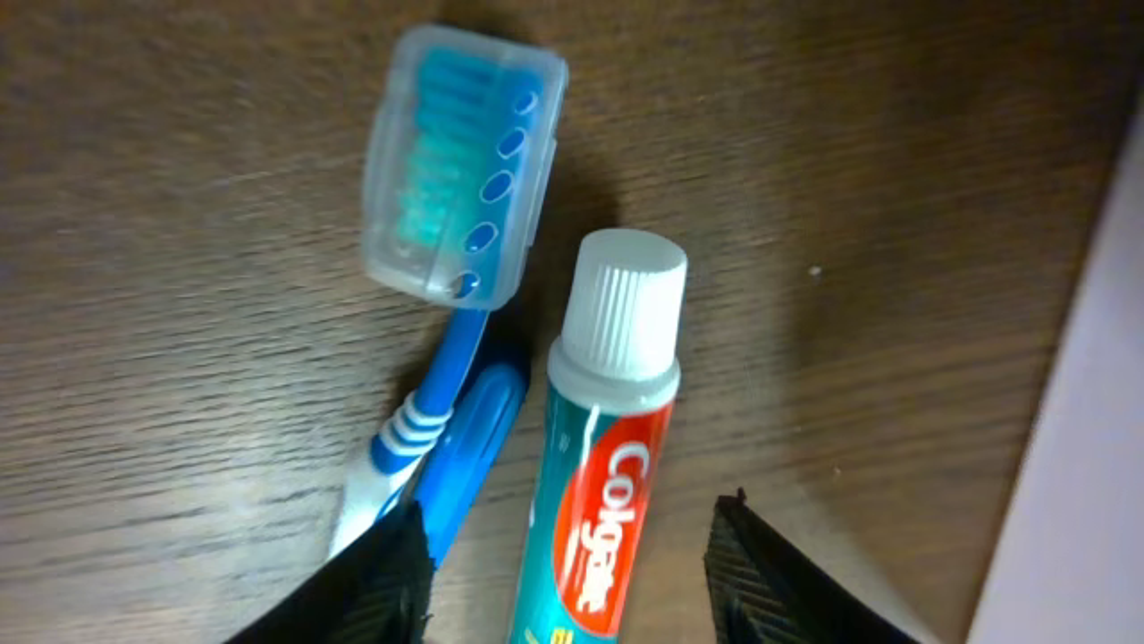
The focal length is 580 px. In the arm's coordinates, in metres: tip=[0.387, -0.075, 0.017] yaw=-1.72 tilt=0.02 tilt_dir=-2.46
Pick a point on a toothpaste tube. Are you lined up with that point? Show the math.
Toothpaste tube: at (599, 492)
Going straight down, the gripper lands at: (568, 507)
Gap right in the image ~ 0.005 m
Gap up in the image ~ 0.004 m
Image right, in the arm's axes = (cos(yaw), sin(yaw)) = (cos(-1.72), sin(-1.72)) = (-0.149, -0.989)
Image up, in the arm's axes = (-sin(yaw), cos(yaw)) = (0.989, -0.149)
Move = gap right * image right + gap up * image up = 0.005 * (-0.149, -0.989) + 0.004 * (0.989, -0.149) = (0.003, -0.006) m
New position = tip + move = (0.387, -0.075) + (0.003, -0.006) = (0.390, -0.081) m
Length of the move = sqrt(0.003**2 + (-0.006)**2) = 0.007 m
Lined up (within 0.02 m)? 0.007 < 0.02, so yes
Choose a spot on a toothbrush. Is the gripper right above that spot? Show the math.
Toothbrush: at (456, 170)
Going straight down, the gripper lands at: (568, 507)
Gap right in the image ~ -0.016 m
Gap up in the image ~ 0.056 m
Image right, in the arm's axes = (cos(yaw), sin(yaw)) = (cos(-1.72), sin(-1.72)) = (-0.149, -0.989)
Image up, in the arm's axes = (-sin(yaw), cos(yaw)) = (0.989, -0.149)
Move = gap right * image right + gap up * image up = -0.016 * (-0.149, -0.989) + 0.056 * (0.989, -0.149) = (0.058, 0.007) m
New position = tip + move = (0.387, -0.075) + (0.058, 0.007) = (0.445, -0.068) m
Length of the move = sqrt(0.058**2 + 0.007**2) = 0.058 m
Lined up (within 0.02 m)? 0.058 >= 0.02, so no
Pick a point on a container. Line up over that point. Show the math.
Container: at (1094, 430)
Going straight down, the gripper lands at: (568, 507)
Gap right in the image ~ 0.109 m
Gap up in the image ~ 0.001 m
Image right, in the arm's axes = (cos(yaw), sin(yaw)) = (cos(-1.72), sin(-1.72)) = (-0.149, -0.989)
Image up, in the arm's axes = (-sin(yaw), cos(yaw)) = (0.989, -0.149)
Move = gap right * image right + gap up * image up = 0.109 * (-0.149, -0.989) + 0.001 * (0.989, -0.149) = (-0.015, -0.108) m
New position = tip + move = (0.387, -0.075) + (-0.015, -0.108) = (0.372, -0.183) m
Length of the move = sqrt((-0.015)**2 + (-0.108)**2) = 0.109 m
Lined up already (within 0.02 m)? 0.109 >= 0.02, so no
